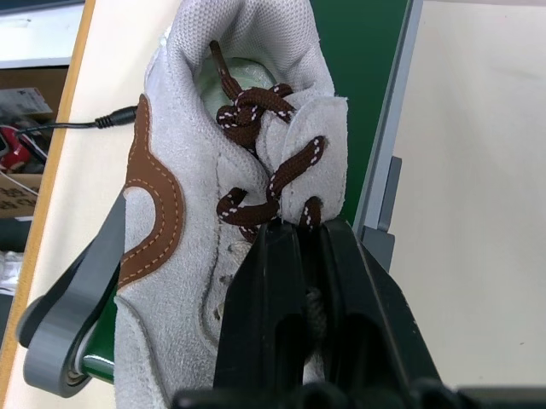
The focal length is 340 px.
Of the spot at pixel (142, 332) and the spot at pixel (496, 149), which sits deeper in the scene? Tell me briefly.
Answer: The spot at pixel (496, 149) is farther.
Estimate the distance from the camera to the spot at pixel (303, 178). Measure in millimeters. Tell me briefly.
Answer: 82 mm or so.
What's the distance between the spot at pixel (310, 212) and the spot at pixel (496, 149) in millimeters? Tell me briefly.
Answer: I'd say 205 mm.
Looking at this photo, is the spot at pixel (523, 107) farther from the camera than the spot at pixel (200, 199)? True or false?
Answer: true
